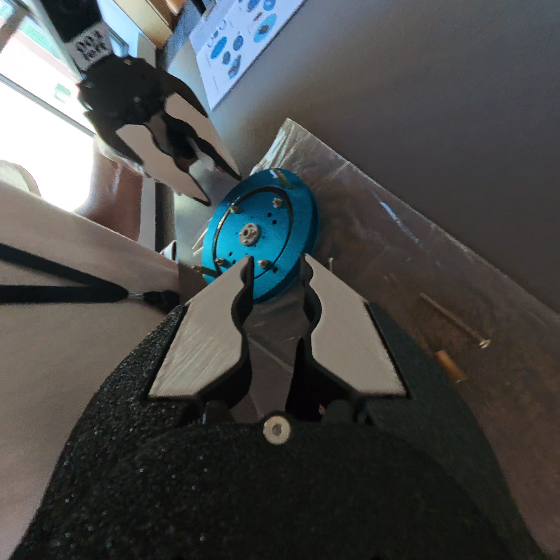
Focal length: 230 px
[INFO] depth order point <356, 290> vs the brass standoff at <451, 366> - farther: Point <356, 290>.
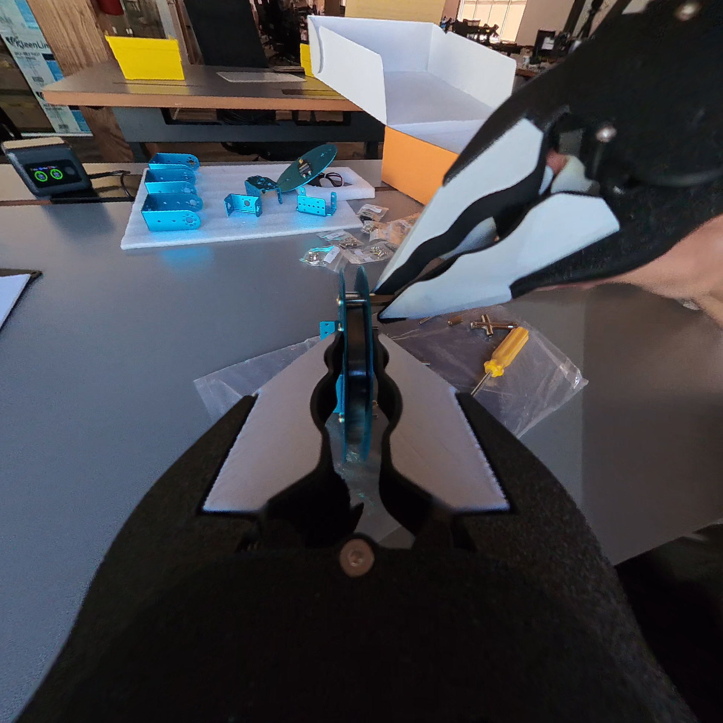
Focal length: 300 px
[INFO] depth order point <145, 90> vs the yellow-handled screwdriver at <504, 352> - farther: Point <145, 90>.
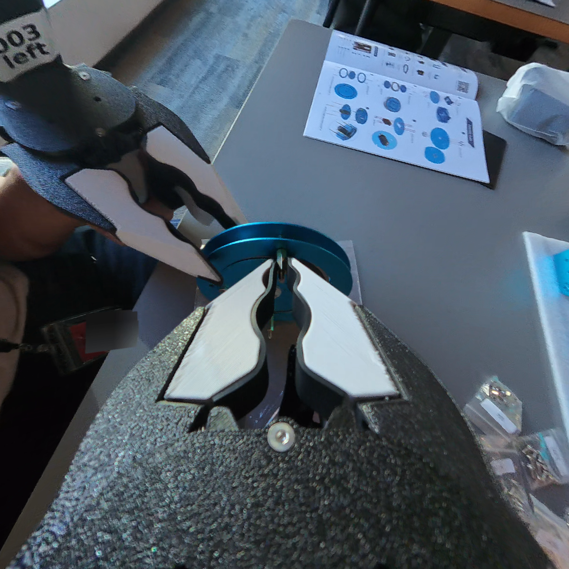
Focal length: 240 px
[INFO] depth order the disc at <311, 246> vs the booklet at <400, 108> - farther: The booklet.
